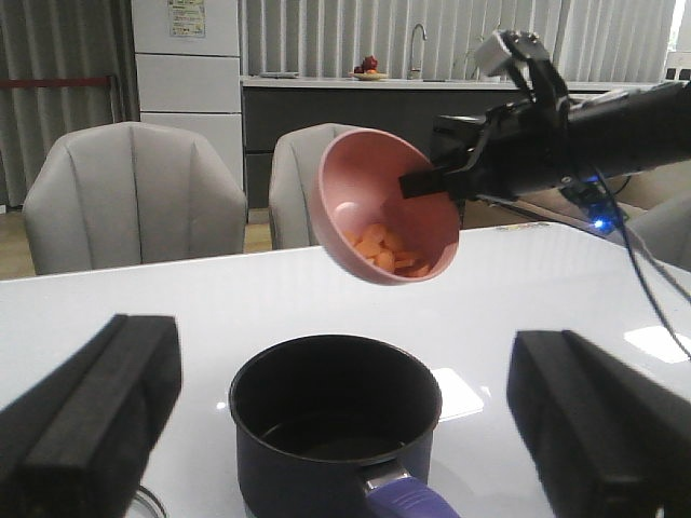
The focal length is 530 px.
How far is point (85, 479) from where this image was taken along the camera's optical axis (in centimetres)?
6.9

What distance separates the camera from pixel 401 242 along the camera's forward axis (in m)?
0.449

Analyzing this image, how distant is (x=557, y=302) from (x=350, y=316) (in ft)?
1.040

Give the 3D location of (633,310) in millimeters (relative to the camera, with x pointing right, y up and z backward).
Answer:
(418, -110, -780)

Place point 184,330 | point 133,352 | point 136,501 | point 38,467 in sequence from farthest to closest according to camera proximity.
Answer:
point 184,330 → point 136,501 → point 133,352 → point 38,467

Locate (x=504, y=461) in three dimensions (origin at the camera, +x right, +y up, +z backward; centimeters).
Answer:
(14.1, -20.1, -47.4)

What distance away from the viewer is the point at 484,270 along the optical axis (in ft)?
2.968

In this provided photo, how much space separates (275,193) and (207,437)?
86.2 cm

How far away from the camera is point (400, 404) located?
1.581 feet

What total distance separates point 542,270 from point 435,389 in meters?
0.558

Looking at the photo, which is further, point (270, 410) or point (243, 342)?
point (243, 342)

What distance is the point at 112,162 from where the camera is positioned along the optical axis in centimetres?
126.1

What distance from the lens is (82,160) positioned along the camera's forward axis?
1.217 metres

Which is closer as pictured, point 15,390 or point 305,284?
point 15,390

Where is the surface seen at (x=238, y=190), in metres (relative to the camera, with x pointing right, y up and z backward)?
(-0.264, 0.109, -1.290)

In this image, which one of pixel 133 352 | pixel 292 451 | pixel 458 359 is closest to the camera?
pixel 133 352

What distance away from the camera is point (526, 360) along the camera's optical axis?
96mm

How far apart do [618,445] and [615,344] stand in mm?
689

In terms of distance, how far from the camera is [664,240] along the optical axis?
3.373ft

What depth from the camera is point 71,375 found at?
8.5cm

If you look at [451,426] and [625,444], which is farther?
[451,426]

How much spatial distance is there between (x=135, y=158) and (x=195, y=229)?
22.5 cm

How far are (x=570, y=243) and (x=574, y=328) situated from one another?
1.240ft
